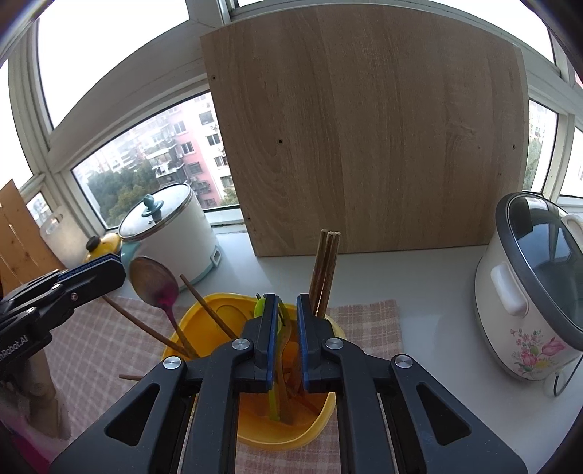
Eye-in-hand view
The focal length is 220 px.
From the camera, how far is the surface at 268,412 (m)?
Its depth is about 0.215 m.
which of the surface at 318,272 and the surface at 240,271 does the camera see from farther away
I think the surface at 240,271.
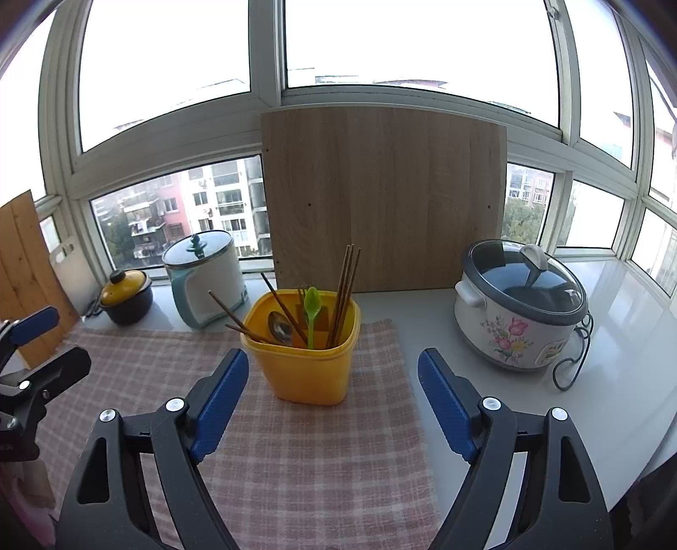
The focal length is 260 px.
From the camera, how far is the surface at 447,72 (m)?
Its depth is about 0.455 m.
which of the surface at 267,134 and the surface at 532,348 does the camera see from farther away
I think the surface at 267,134.
